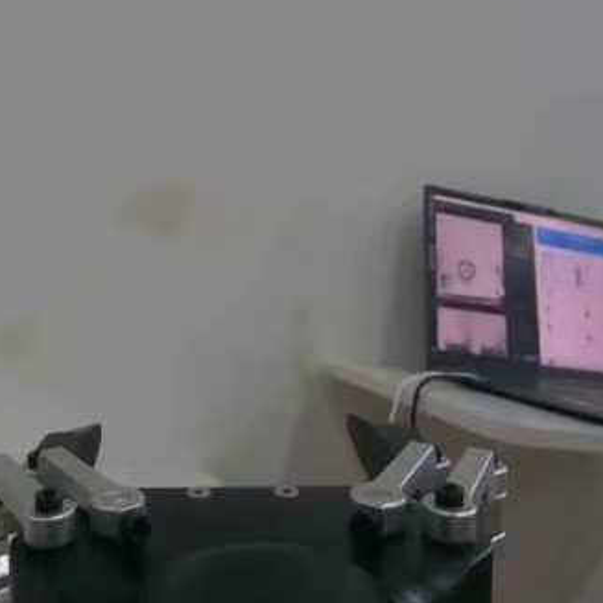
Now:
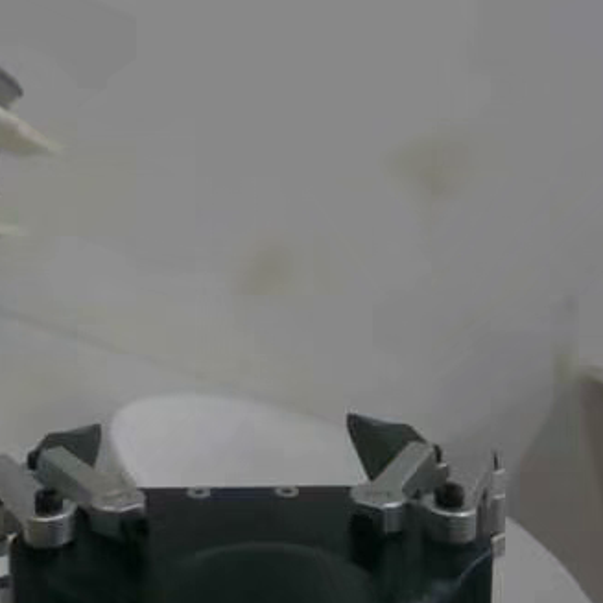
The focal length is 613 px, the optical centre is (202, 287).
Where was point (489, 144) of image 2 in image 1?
[199, 186]
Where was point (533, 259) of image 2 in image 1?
[258, 280]
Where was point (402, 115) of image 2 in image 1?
[116, 171]
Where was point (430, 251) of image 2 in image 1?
[167, 291]
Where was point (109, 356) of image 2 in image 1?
out of view
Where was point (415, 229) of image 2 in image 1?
[149, 273]
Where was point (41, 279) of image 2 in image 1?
out of view
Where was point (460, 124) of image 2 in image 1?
[169, 172]
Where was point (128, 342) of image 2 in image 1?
out of view
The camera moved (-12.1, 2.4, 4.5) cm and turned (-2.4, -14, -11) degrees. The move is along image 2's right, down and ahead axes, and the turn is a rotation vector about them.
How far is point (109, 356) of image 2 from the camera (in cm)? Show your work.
Match in image 1: out of view, so can't triangulate
Depth by eye ≈ 68.2 cm
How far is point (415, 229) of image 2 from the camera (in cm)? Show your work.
Match in image 1: (149, 273)
Lens distortion: small
With the camera's turn undone = (149, 273) rotated by (2.4, 14, 11) degrees = (305, 252)
Shift in x = 305 − 415 = -110 px
Pixels from centre = 305 − 202 = 103 px
Depth = (focal length × move right − pixels from centre × move ahead) / shift = (613 × (-12.1) − 103 × 4.5) / (-110) = (-7417.3 − 463.5) / (-110) = -7880.8 / (-110) = 71.6 cm
